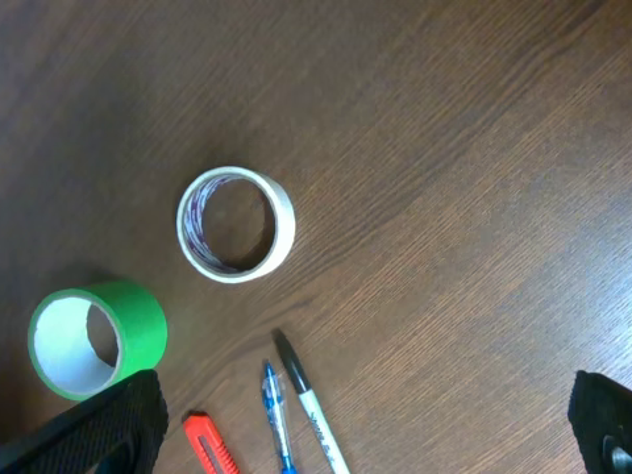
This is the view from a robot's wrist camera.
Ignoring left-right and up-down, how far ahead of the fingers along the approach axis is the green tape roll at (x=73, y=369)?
0.204 metres
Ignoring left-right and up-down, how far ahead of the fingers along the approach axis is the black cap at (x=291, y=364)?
0.198 metres
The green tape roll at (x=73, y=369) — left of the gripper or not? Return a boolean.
true
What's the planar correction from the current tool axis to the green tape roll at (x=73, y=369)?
left by 0.253 metres, down by 0.180 metres
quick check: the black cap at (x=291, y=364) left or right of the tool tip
left
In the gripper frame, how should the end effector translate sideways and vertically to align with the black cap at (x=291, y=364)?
left by 0.066 metres, down by 0.166 metres
